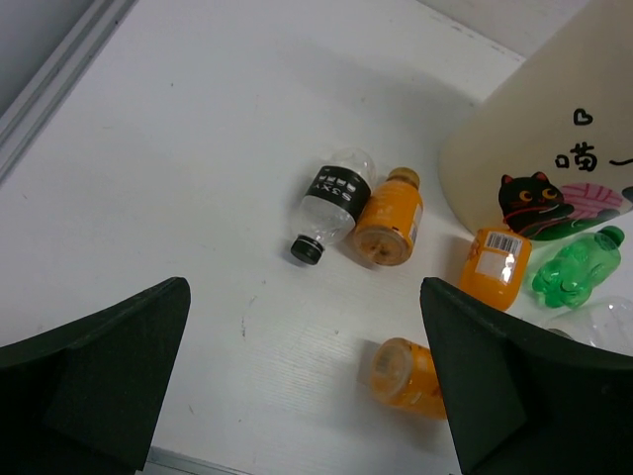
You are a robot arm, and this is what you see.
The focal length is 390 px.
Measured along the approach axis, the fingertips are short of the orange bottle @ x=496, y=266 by 161 mm.
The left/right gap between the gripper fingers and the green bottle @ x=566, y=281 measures 302 mm right.
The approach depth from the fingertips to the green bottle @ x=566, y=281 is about 172 mm.
